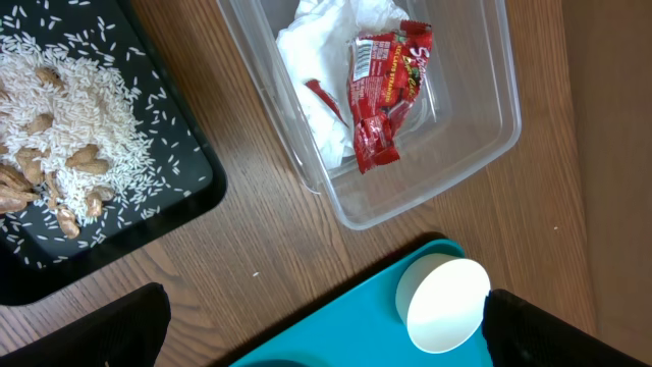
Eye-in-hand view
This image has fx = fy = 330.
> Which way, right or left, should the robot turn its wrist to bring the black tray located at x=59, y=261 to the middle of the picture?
left
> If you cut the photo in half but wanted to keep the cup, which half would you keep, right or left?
right
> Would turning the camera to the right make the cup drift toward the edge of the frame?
no
